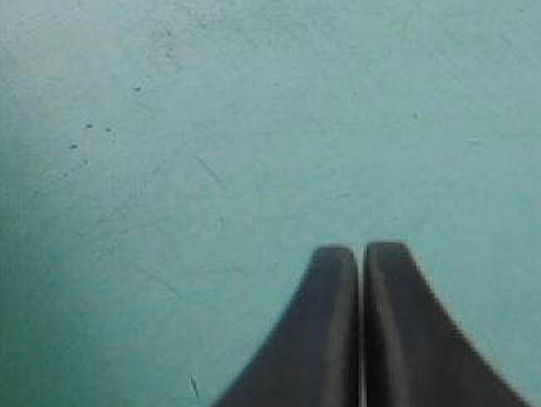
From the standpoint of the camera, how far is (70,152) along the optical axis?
0.38m

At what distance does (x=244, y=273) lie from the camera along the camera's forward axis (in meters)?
0.33

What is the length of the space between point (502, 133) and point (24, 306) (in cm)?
20.6

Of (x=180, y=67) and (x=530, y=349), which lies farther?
(x=180, y=67)

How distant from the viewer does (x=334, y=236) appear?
0.33 metres

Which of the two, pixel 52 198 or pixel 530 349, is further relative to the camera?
pixel 52 198

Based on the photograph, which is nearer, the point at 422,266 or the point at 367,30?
the point at 422,266

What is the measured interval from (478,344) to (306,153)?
0.373 feet

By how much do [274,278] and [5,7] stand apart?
0.24 m

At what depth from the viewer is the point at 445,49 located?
392 millimetres

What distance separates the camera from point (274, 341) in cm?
9.2

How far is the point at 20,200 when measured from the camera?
0.37 meters

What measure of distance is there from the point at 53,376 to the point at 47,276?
0.04m

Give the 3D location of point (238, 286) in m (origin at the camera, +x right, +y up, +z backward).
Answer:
(-0.012, -0.031, -0.323)

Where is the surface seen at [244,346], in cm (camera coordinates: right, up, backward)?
(-0.9, -5.0, -30.8)

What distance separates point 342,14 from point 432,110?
0.09 meters

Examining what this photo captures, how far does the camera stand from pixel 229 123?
0.38 meters

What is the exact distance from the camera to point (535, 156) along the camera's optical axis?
0.34 m

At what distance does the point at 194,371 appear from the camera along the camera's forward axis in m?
0.30

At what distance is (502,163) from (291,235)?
94 mm

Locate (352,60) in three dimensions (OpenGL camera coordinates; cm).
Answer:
(4.0, 6.9, -39.5)
